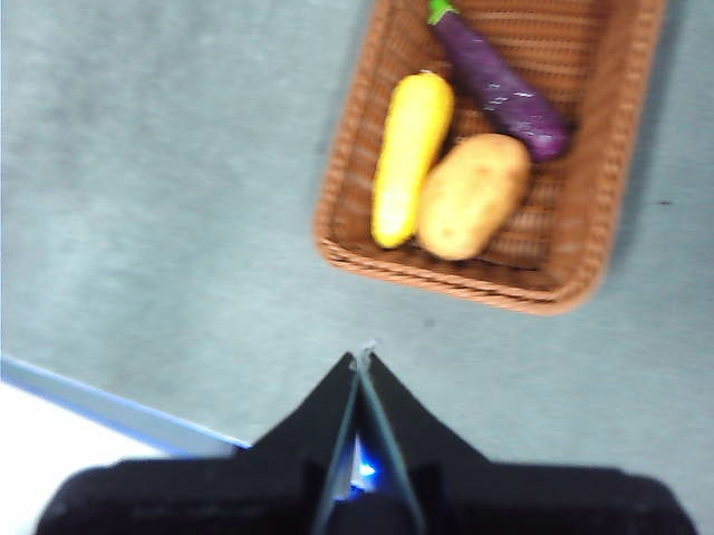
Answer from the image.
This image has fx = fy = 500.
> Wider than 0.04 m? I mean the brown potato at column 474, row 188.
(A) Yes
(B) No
(A)
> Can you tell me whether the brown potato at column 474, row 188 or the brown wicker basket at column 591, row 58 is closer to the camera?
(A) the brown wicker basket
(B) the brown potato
(B)
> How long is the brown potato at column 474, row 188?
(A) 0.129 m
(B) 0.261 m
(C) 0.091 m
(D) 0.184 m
(C)
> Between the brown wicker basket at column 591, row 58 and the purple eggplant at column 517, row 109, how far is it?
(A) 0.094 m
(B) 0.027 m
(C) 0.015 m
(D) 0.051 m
(A)
